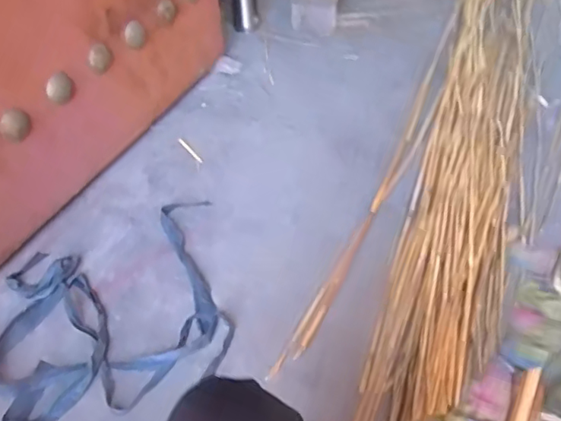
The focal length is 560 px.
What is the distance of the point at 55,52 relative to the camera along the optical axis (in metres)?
1.017

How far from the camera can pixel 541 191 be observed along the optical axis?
1.178 m

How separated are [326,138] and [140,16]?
51.5cm

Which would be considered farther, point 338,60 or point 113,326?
point 338,60

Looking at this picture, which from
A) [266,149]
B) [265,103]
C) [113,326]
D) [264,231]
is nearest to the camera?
[113,326]

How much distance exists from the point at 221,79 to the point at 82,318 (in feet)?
2.516

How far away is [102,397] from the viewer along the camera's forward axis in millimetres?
918

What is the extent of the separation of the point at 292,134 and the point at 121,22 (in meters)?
0.482

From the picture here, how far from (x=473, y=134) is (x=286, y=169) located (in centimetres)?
43.3

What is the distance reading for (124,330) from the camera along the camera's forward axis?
0.998 meters

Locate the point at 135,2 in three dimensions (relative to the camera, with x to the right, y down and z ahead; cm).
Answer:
(-30.6, -43.9, 114.8)

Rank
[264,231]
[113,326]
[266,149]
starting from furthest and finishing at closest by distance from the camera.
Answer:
1. [266,149]
2. [264,231]
3. [113,326]

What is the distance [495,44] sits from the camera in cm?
154.5

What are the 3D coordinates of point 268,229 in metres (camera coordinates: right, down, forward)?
(-0.024, 0.037, 1.129)

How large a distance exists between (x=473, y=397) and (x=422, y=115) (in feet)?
3.625

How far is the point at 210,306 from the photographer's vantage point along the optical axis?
102.4 centimetres

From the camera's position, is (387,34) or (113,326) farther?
(387,34)

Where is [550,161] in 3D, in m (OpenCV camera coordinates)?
(0.595, -0.109, 1.232)

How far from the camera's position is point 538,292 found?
1.068 feet

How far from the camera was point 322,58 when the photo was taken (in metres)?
1.577

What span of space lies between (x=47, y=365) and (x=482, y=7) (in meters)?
1.517

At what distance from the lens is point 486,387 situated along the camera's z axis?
0.314 meters

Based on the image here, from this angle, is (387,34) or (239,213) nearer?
(239,213)
